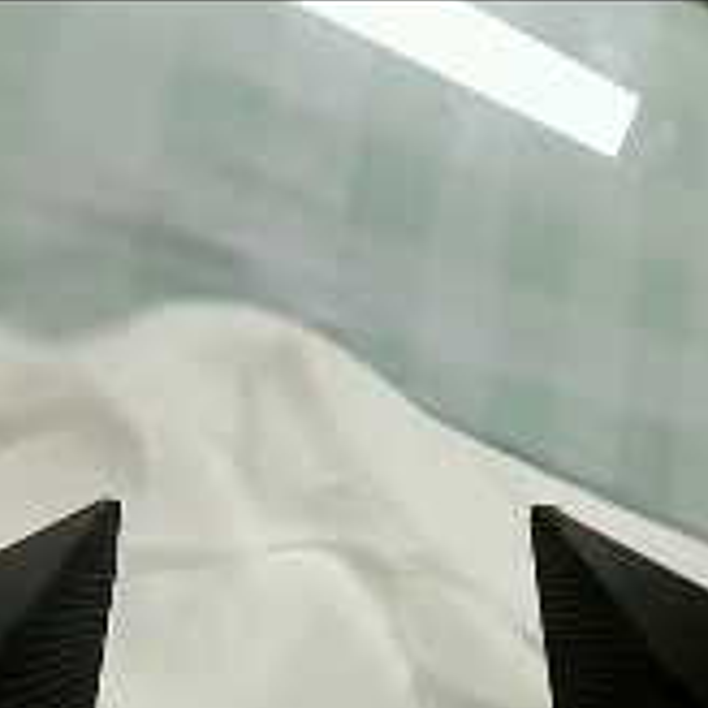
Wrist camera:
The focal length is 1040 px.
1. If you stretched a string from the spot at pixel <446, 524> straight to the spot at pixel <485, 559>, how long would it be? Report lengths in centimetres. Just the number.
2.5
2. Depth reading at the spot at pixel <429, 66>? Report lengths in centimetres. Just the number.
41.8
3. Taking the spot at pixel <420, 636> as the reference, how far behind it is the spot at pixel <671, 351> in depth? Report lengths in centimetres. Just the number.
8.7
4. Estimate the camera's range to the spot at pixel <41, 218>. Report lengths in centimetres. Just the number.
32.2
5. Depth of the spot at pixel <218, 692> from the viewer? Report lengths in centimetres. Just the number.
34.3
